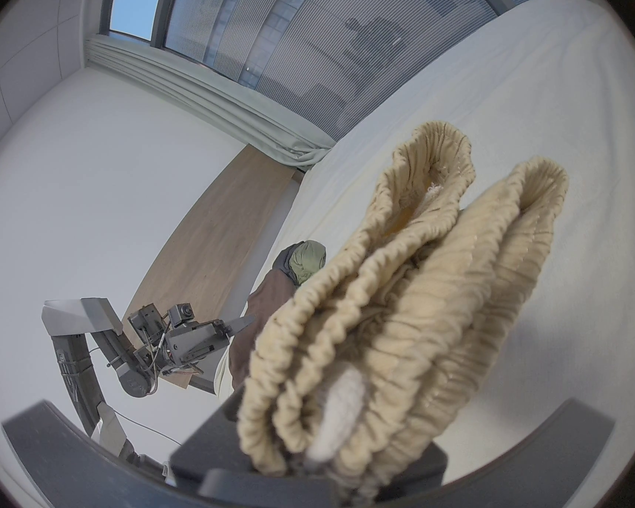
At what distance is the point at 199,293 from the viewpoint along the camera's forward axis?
79.6cm

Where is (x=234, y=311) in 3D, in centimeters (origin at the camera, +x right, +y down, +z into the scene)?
(-40.2, 28.2, 86.6)

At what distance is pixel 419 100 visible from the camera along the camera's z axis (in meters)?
0.469

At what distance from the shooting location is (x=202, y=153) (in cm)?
100.3

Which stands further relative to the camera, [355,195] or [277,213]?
[277,213]

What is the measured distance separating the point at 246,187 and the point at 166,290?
72.5 cm

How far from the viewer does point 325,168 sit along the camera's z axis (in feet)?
3.126

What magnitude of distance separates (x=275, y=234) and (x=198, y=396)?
0.928 meters

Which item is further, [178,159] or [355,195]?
[178,159]

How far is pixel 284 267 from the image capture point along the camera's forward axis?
1.784 feet

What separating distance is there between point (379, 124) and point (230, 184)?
854 millimetres

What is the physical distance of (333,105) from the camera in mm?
987

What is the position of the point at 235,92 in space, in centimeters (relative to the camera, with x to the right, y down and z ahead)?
(-48.9, -98.2, 88.2)

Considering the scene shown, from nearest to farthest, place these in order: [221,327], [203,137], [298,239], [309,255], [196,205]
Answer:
[221,327] < [309,255] < [298,239] < [196,205] < [203,137]

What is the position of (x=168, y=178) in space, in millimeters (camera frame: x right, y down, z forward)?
(-843, -428, 858)

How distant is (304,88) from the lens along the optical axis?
0.930 m

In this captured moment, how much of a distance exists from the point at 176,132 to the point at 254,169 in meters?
0.618

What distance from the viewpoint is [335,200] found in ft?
1.970

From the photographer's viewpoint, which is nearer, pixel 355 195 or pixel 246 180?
pixel 355 195

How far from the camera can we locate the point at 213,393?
0.680 m

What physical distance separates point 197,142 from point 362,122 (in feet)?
3.382

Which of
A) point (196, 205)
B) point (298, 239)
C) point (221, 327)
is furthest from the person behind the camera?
point (196, 205)

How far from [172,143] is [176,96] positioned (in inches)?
15.17
